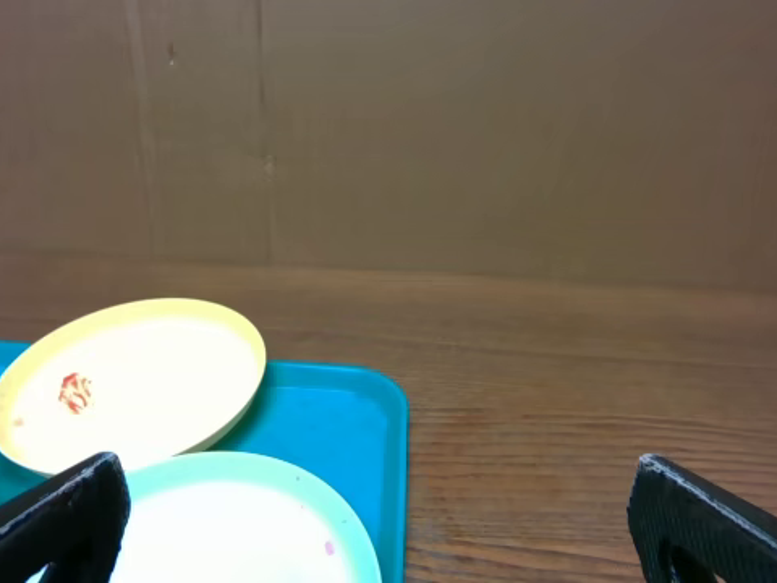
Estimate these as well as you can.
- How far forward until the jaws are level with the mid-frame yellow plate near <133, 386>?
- roughly 259mm
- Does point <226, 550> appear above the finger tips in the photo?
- no
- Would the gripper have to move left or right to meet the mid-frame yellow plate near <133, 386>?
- left
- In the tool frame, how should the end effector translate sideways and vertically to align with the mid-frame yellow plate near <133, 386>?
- 186mm to the left, 161mm down
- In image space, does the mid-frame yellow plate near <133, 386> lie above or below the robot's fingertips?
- above
